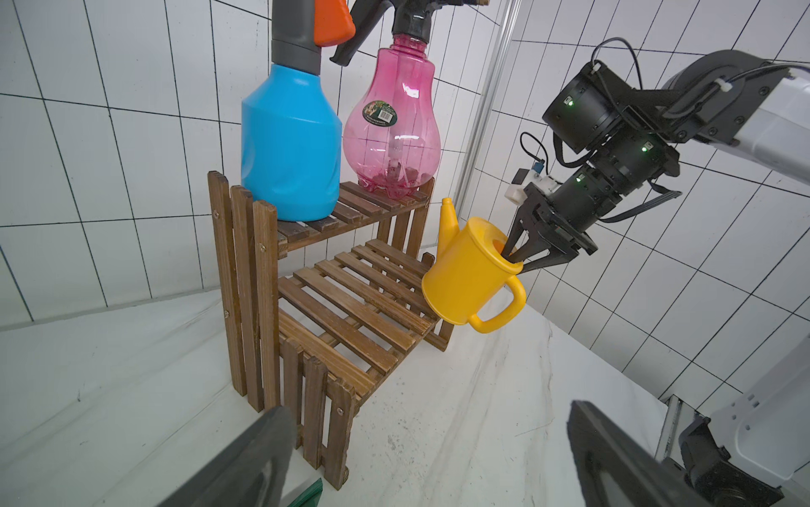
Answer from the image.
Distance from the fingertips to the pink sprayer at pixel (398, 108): 34.4 cm.
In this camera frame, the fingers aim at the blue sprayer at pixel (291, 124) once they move up.
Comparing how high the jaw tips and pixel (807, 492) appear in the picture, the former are higher.
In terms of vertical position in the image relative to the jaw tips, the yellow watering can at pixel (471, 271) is further up.
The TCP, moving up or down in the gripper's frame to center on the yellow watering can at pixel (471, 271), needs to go 7.7 cm down.
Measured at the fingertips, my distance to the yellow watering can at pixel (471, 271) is 24.3 cm.
